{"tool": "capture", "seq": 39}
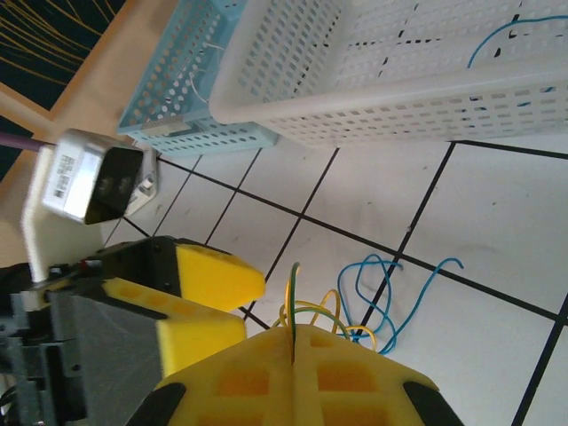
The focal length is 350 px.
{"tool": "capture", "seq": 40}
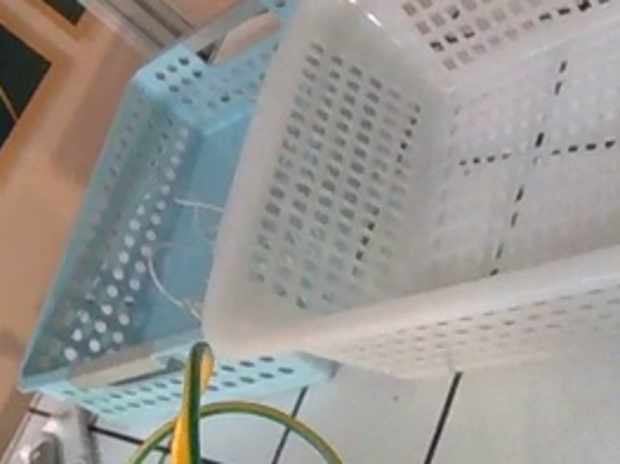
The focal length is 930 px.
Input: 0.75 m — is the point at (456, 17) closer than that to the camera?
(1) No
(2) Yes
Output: 2
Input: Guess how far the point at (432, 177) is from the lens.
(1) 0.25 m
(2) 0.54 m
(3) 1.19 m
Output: 2
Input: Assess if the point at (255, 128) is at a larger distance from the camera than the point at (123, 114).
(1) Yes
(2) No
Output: 2
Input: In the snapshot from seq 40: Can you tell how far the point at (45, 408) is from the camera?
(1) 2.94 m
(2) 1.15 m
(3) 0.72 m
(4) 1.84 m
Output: 3
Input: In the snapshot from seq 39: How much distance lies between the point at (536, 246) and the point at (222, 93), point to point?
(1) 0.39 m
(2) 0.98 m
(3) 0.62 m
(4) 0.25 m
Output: 4
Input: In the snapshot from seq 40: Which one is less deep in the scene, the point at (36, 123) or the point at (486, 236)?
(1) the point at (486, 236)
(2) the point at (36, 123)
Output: 1
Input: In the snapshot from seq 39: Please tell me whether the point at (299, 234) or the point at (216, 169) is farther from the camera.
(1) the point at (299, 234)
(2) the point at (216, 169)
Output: 2
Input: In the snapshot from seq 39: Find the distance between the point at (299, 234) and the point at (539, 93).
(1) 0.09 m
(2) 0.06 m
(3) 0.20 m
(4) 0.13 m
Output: 3
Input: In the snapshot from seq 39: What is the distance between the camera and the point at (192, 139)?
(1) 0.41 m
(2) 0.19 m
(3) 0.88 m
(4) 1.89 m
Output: 1
